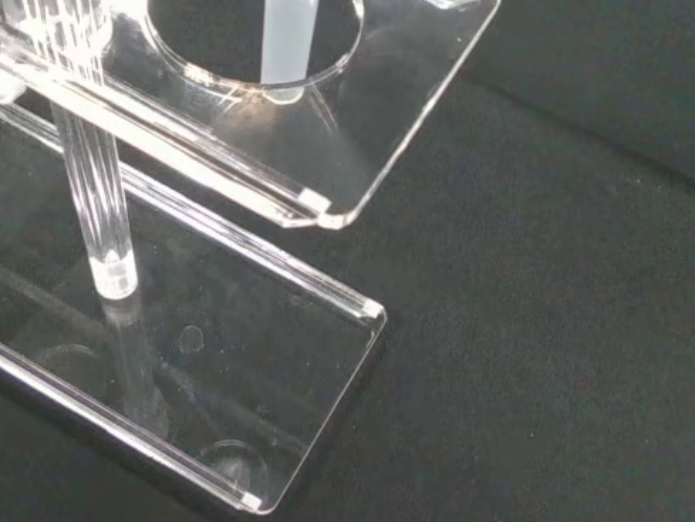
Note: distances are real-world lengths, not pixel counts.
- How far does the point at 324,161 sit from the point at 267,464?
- around 7.3 in
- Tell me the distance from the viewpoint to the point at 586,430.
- around 13.7 in
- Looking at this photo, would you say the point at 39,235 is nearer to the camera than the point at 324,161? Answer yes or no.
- no
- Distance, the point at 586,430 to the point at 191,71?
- around 9.5 in
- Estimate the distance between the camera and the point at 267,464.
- around 12.7 in
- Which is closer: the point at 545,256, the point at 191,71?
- the point at 191,71
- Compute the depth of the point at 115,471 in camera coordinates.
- around 12.4 in
